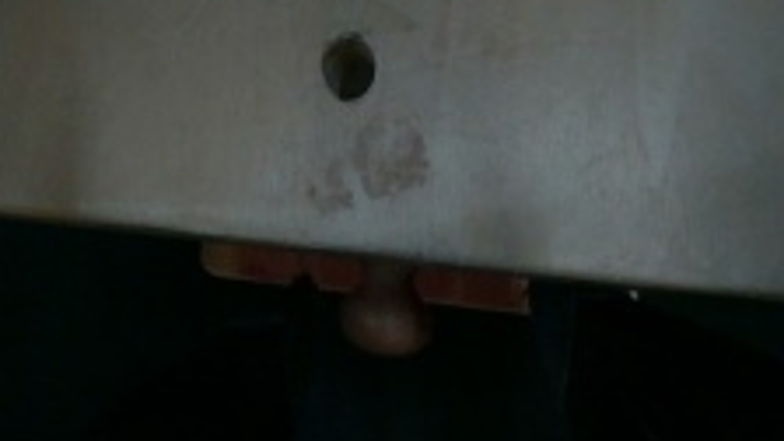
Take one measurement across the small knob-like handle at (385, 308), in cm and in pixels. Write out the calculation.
Actual size: about 2.2 cm
Edge pixels: (341, 308), (425, 308)
Apparent size = 425 - 341 = 84 px
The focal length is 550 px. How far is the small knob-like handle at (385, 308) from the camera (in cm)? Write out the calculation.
Distance from the camera = focal length * actual size / apparent size = 550 * 2.2 / 84 = 14.4 cm
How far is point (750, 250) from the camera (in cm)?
8.4
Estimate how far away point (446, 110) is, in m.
0.09
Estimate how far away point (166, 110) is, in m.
0.10
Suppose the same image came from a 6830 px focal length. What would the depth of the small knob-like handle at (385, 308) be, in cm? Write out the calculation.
Distance from the camera = focal length * actual size / apparent size = 6830 * 2.2 / 84 = 178.9 cm
